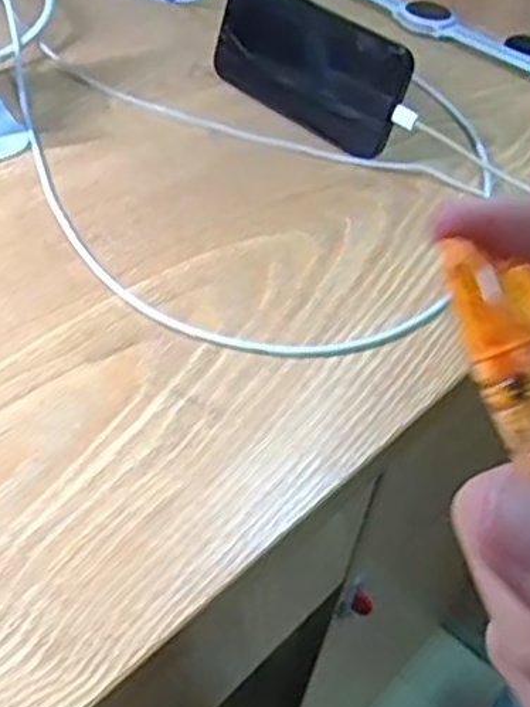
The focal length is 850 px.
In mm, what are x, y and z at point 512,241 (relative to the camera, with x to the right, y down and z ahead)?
(47, -22, 165)

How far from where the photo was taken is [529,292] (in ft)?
0.527

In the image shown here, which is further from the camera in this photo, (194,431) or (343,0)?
(343,0)

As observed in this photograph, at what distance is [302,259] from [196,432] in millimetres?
134

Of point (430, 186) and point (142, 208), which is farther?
point (430, 186)

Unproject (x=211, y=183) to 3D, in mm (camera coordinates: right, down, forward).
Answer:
(-31, -100, 494)

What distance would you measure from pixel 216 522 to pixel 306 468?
1.90 inches

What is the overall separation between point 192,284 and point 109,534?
0.501 feet

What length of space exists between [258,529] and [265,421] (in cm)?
5.6

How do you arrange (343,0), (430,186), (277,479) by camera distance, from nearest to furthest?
(277,479) → (430,186) → (343,0)

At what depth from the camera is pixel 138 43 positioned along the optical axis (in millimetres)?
619

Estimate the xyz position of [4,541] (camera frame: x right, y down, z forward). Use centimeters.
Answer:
(-9.7, 7.0, 31.1)

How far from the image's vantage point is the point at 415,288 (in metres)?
0.451

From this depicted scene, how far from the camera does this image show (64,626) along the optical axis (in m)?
0.290

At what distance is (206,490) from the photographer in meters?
0.338

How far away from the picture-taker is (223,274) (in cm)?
43.6

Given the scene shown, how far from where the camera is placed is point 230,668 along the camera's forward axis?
1.432 feet

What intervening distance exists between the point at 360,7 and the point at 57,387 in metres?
0.483

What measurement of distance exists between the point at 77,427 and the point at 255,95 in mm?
314

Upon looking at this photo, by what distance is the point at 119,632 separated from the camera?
29.1cm

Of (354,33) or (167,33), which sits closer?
(354,33)

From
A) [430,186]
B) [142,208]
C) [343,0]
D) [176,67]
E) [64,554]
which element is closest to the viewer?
[64,554]

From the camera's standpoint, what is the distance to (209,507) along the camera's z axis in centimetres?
33.2
